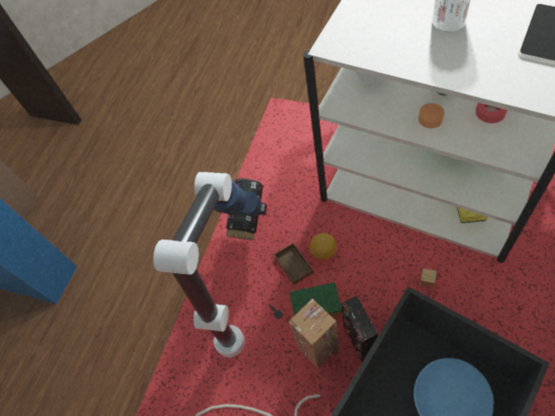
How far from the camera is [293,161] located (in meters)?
1.476

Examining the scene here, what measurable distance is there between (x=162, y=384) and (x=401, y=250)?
66.7cm

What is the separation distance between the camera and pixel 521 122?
3.320ft

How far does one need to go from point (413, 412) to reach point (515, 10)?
84.6cm

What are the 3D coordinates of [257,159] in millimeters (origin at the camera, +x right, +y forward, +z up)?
(-60, 1497, 142)

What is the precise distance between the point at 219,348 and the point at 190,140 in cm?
139.7

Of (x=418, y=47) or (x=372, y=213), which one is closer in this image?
(x=418, y=47)

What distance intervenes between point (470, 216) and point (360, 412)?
54.9cm

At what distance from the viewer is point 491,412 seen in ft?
3.315

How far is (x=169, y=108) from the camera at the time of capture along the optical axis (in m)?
2.517

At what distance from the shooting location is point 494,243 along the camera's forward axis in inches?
48.92

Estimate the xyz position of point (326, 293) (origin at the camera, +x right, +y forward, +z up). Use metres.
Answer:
(0.118, 1.211, -0.206)

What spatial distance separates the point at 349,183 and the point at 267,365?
535 millimetres

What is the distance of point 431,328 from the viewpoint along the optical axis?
1.130 metres

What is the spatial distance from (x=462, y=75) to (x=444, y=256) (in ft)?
1.740

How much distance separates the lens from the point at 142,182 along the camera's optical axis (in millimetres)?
2300

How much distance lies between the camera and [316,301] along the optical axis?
1.204 meters

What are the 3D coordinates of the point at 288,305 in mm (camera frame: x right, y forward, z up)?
(27, 1248, -241)

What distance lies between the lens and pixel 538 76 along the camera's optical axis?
85.2cm
